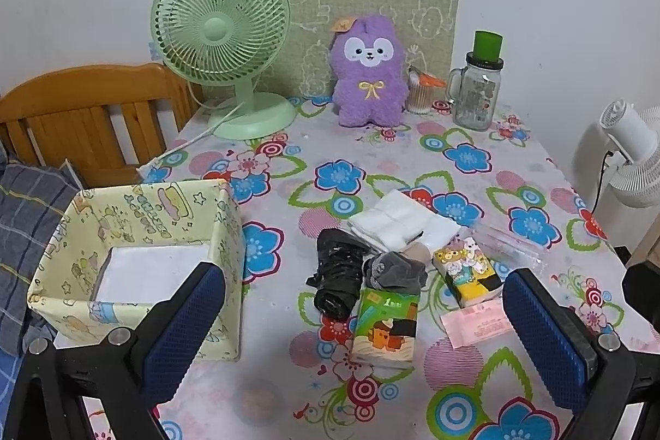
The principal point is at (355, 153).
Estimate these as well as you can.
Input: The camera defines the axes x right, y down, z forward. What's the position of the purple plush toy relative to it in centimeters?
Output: (1.2, -20.6, 58.1)
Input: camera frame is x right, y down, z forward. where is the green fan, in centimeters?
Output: (-19.4, -21.4, 39.6)
